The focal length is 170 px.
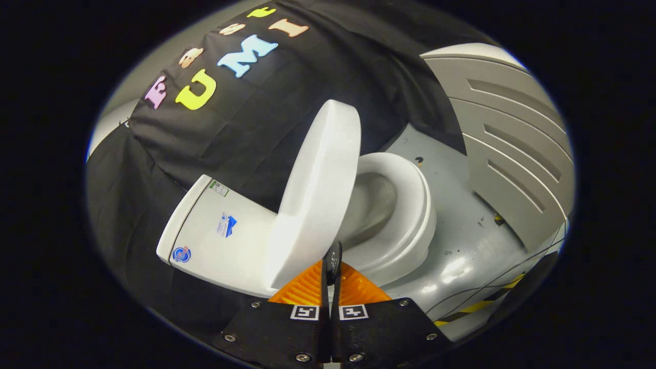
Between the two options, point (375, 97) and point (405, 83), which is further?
point (375, 97)

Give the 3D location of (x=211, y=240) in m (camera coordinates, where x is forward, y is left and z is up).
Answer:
(0.291, 0.271, -0.126)

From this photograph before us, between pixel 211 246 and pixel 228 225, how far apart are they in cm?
8.9

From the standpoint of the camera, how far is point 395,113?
3.130ft

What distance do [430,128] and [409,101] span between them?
239 millimetres

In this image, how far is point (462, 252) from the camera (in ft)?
1.245

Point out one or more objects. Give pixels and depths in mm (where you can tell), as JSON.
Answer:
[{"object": "toilet", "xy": [286, 215]}, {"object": "booth wall", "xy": [246, 123], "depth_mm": 793}]

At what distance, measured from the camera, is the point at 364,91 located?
826mm

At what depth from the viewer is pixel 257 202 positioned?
104.8 cm

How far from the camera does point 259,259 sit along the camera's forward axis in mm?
355

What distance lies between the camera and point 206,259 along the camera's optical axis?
24.6 cm

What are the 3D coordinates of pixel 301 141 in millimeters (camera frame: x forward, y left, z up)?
(919, 176, 325)

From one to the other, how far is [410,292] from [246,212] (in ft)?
1.923

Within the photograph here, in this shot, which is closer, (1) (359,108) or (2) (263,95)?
(2) (263,95)

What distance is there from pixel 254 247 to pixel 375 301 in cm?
38.2

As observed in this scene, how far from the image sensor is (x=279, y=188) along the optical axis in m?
1.044

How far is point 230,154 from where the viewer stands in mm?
849

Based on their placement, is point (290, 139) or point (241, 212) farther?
point (290, 139)
